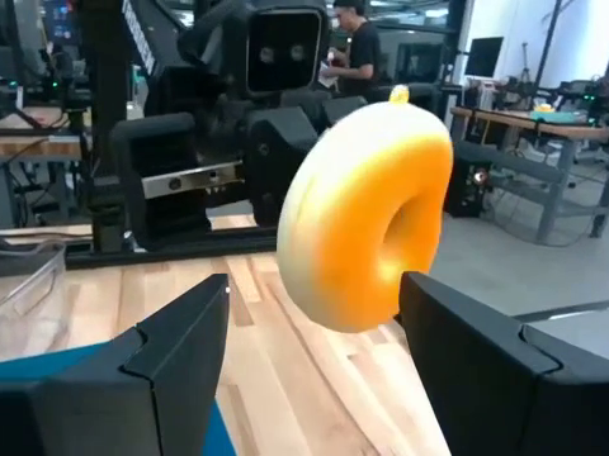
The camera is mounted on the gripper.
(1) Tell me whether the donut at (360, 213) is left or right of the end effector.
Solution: right
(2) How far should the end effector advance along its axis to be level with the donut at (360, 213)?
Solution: ~0.017 meters
